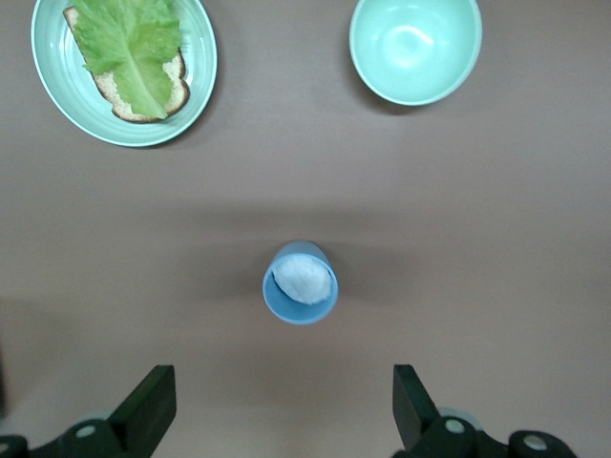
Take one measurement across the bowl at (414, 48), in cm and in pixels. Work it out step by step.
Real size: about 13.1 cm
Edges: (350, 52), (478, 52)
Size in pixels = 478 - 350 = 128 px
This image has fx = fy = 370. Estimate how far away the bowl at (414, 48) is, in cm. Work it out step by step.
Distance = focal length * real size / size in pixels = 370 * 13.1 / 128 = 37.9 cm
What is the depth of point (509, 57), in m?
0.433
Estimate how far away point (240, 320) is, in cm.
50.6
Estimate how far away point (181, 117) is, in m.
0.432
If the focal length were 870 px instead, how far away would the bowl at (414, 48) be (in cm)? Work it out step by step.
Distance = focal length * real size / size in pixels = 870 * 13.1 / 128 = 89.0 cm
